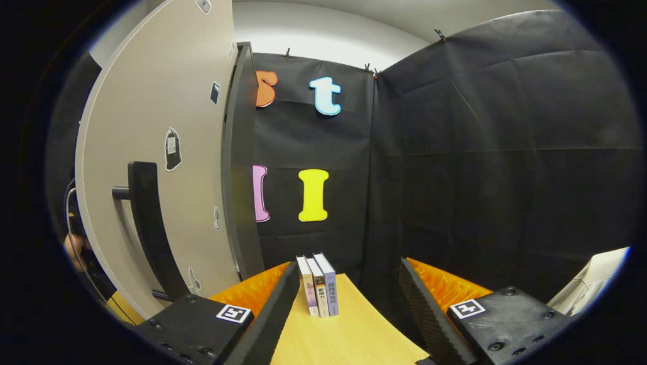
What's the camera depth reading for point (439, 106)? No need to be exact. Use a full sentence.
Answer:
As far as I can tell, point (439, 106) is 561 mm from the camera.
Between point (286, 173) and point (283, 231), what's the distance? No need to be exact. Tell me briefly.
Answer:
From point (286, 173) to point (283, 231) it is 281 mm.
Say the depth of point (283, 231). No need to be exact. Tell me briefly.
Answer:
In camera coordinates, point (283, 231) has a depth of 831 mm.
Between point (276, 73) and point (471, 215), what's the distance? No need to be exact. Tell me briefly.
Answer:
Point (276, 73) and point (471, 215) sit about 1011 mm from each other.
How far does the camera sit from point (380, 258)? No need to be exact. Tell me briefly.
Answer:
Point (380, 258) sits 834 mm from the camera.
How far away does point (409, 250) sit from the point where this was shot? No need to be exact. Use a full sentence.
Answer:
In this image, the depth of point (409, 250) is roughly 671 mm.
